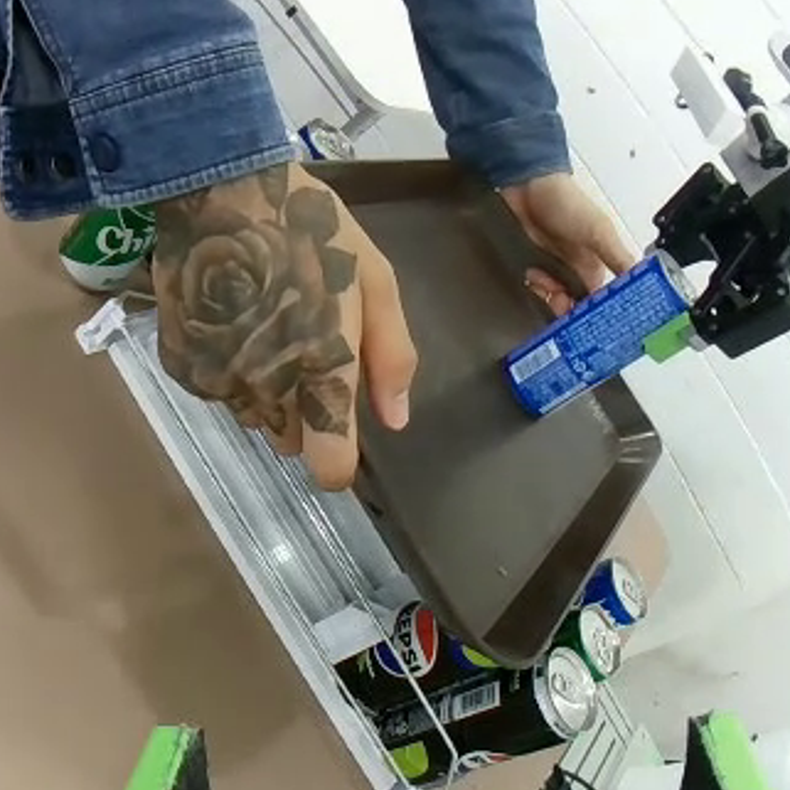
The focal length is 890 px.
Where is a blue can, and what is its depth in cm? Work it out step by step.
Position in the image: (596, 340)
Endpoints: (577, 303), (621, 369)
Apparent span = √((621 − 577)² + (369 − 303)²) = 79 px
True span ≈ 5.0 cm
Depth = focal length × true span ÷ apparent span = 890 × 5.0 ÷ 79 = 56.3 cm
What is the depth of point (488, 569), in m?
0.499
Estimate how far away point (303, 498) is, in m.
0.622
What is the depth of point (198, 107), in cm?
35.6
